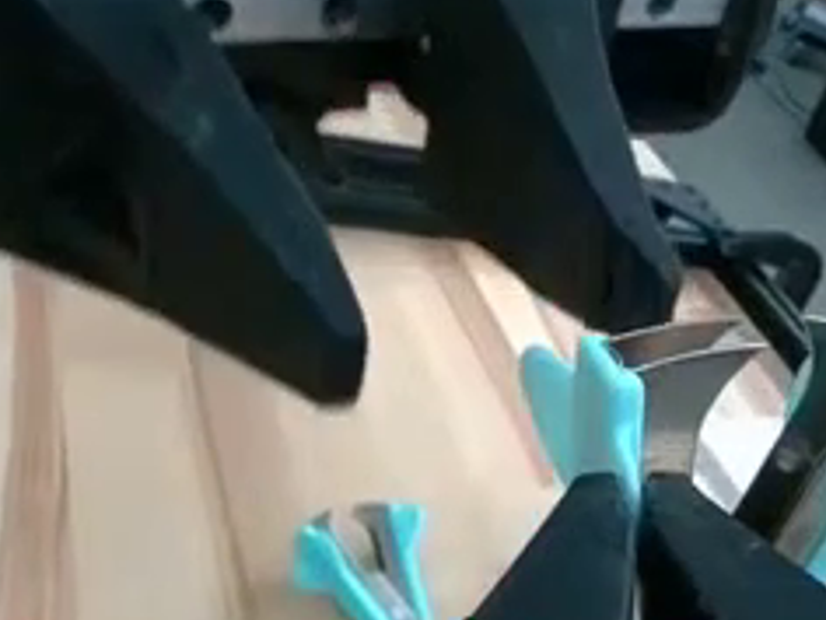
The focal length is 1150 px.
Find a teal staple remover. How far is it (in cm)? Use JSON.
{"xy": [362, 572], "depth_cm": 40.5}
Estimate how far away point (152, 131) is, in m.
0.12
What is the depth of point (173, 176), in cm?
11.9
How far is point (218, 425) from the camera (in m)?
0.46
